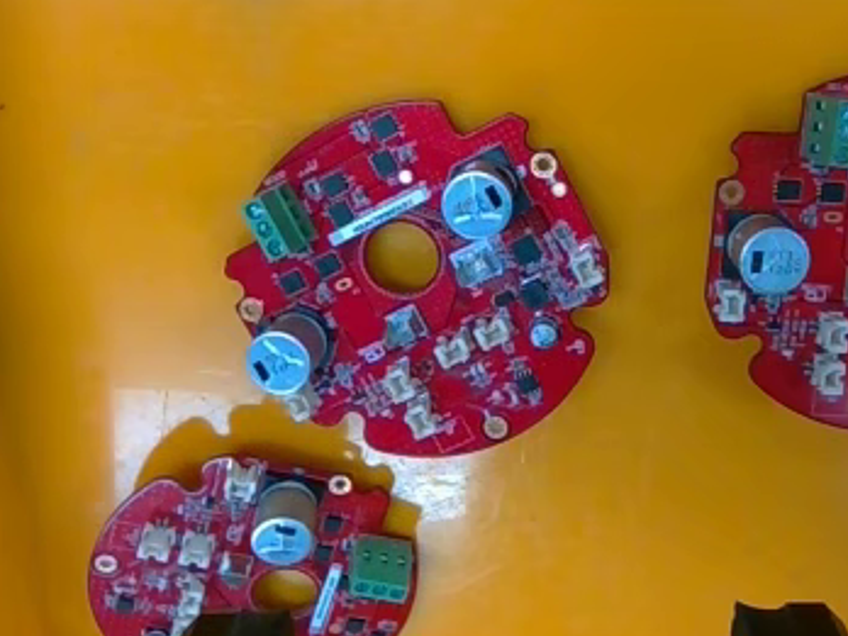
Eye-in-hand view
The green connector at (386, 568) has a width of 1.6cm.
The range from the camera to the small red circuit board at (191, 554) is 25.7cm.
